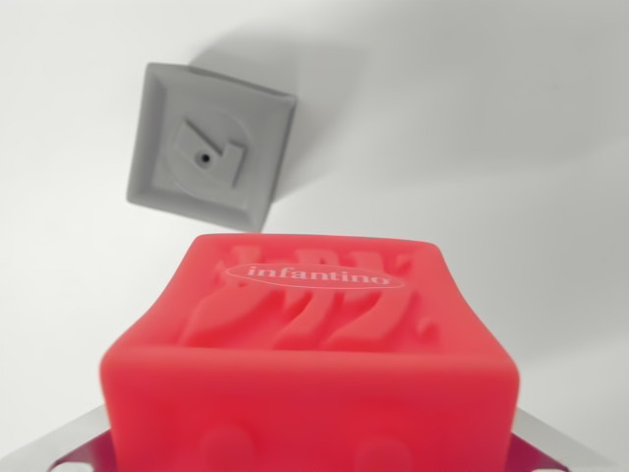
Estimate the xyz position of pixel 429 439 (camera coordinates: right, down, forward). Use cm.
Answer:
(1.6, 2.9, 7.3)

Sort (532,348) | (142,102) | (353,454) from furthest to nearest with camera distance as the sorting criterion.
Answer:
(532,348)
(142,102)
(353,454)

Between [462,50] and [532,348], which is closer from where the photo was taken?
[462,50]

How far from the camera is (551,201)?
0.249 meters

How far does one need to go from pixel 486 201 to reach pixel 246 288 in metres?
0.191

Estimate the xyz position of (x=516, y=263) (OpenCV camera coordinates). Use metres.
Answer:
(0.100, 0.013, 0.259)

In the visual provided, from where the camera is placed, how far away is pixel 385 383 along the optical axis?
0.229 feet

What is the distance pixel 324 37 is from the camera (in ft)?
0.748

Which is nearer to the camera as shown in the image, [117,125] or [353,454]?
[353,454]

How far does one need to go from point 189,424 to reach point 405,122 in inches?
7.69

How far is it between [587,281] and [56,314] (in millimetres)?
282

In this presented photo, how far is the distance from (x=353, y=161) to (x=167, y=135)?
3.59 inches

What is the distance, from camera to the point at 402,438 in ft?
0.239

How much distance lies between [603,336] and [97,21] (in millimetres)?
298

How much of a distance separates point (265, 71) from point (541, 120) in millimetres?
132

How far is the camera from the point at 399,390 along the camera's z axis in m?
0.070

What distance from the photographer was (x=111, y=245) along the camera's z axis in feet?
0.848

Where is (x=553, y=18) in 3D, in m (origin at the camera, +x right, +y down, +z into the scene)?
(0.103, -0.098, 0.224)

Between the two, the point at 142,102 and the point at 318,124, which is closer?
the point at 142,102

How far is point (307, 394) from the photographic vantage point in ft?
0.229

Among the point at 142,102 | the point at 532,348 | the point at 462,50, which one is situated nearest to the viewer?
the point at 142,102

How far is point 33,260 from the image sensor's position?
0.262 meters

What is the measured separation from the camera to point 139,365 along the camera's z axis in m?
0.069
